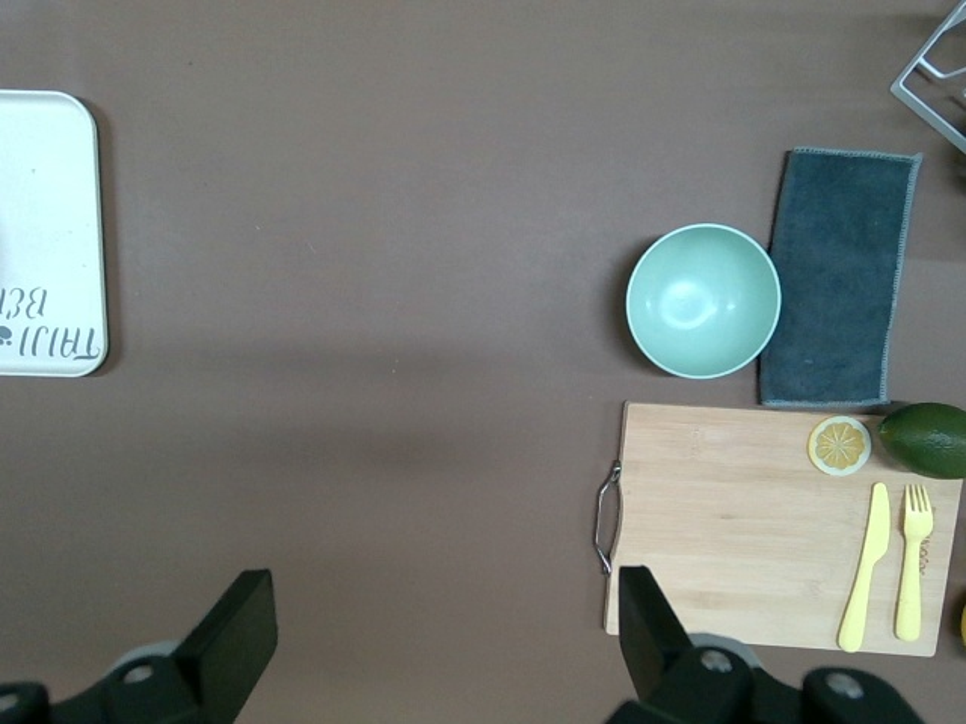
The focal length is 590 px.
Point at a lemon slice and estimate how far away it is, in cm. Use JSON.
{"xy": [839, 444], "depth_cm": 55.0}
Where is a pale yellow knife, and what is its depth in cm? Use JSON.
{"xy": [880, 521], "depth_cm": 56.1}
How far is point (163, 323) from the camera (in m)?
0.56
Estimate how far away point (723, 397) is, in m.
0.56
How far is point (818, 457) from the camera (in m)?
0.55
